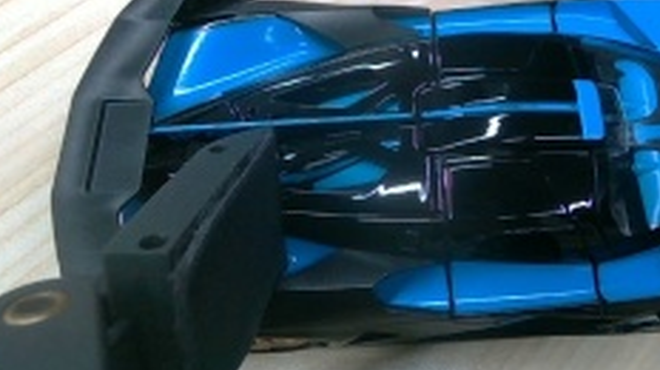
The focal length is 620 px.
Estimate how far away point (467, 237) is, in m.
0.108
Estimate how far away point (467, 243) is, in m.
0.107
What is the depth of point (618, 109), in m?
0.114
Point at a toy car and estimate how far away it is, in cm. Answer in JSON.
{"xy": [485, 126], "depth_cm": 11.4}
